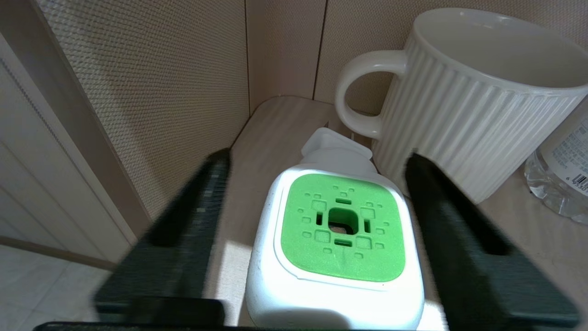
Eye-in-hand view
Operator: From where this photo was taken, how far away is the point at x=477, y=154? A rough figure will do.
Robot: Approximately 6 inches.
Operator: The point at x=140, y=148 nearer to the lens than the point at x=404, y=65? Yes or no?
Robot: Yes.
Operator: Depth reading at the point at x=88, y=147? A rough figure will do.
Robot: Approximately 4 inches.
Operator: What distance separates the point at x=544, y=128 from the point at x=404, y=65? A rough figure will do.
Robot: Approximately 3 inches.
